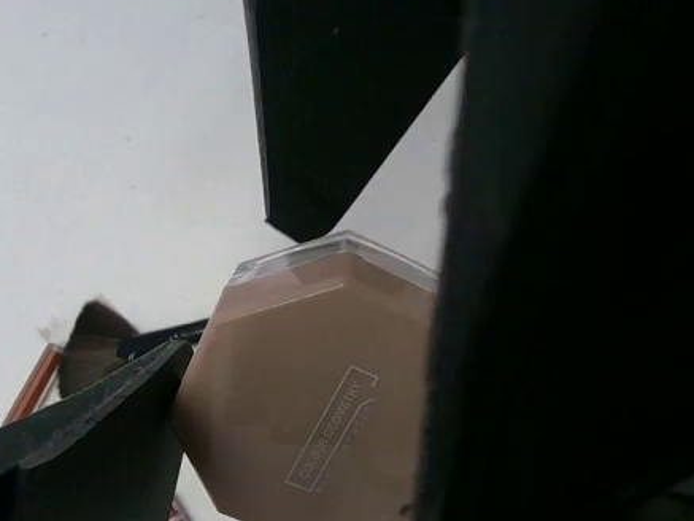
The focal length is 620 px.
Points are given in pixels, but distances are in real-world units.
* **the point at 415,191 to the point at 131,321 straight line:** 19.3 centimeters.
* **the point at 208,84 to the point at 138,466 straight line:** 37.1 centimeters.
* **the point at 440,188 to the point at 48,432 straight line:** 31.1 centimeters.
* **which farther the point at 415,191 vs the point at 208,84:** The point at 208,84.
